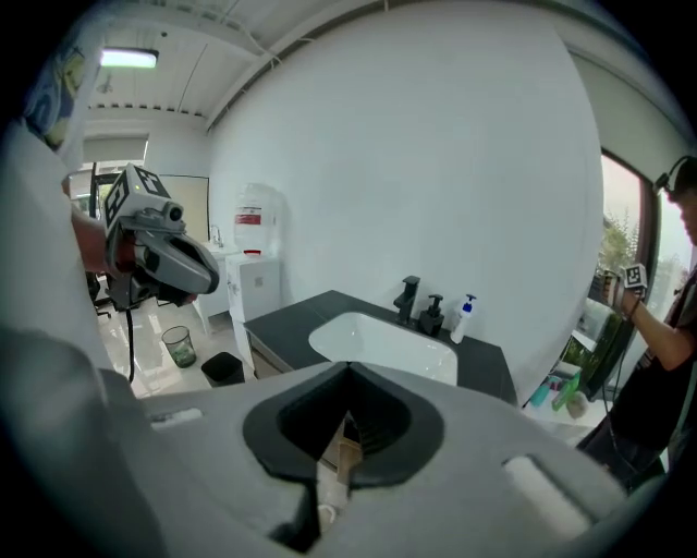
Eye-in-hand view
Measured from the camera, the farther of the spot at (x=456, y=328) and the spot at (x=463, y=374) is the spot at (x=456, y=328).
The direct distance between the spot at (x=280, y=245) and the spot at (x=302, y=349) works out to 0.817 meters.
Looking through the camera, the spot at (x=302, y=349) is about 0.416 meters away.
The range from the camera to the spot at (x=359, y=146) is 0.628 meters.
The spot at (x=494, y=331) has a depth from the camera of 0.481 meters.
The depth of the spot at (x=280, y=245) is 1.041 meters.
